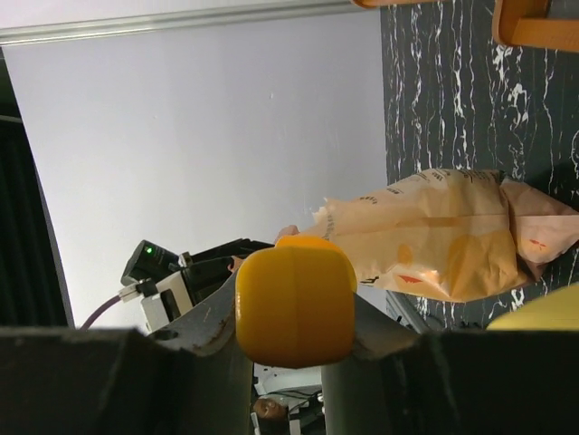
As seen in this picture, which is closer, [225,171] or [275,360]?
[275,360]

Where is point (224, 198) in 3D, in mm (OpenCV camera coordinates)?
(-185, -61, 963)

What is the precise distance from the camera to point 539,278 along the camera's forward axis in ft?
1.073

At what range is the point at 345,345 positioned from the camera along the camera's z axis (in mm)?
75

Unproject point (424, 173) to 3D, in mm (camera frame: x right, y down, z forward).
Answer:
(128, -47, 345)

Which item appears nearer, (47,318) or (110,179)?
(110,179)

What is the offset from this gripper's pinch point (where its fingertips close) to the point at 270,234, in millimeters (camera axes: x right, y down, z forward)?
(-62, 16, 833)

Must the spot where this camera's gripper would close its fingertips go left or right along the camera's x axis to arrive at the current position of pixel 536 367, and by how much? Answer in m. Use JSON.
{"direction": "right", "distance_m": 0.024}

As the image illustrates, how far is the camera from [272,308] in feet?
0.243

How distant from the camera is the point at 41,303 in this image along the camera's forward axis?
2.328 m

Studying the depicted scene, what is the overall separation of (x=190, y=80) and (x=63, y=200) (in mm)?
482

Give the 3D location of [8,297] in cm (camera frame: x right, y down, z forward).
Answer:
(-175.4, 47.0, 216.0)

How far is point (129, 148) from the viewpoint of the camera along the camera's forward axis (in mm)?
935

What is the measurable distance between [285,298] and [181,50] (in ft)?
3.151

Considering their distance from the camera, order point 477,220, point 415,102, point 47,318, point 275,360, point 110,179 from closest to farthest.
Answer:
point 275,360, point 477,220, point 415,102, point 110,179, point 47,318

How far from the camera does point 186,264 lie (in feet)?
1.379

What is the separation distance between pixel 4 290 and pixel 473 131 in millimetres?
2670

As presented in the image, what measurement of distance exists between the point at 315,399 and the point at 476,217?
928mm

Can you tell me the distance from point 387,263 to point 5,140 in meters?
2.652

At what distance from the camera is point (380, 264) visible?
319 millimetres

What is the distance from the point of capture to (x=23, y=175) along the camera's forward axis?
222.3 cm

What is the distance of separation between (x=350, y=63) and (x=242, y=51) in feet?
0.897

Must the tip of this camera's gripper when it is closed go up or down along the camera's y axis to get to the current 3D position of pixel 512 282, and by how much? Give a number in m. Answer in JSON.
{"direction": "down", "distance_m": 0.036}

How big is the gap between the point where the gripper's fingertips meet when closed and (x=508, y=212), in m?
0.253

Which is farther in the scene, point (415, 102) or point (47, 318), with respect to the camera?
point (47, 318)

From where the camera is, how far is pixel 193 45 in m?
0.878

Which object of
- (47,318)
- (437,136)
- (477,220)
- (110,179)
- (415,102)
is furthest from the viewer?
(47,318)
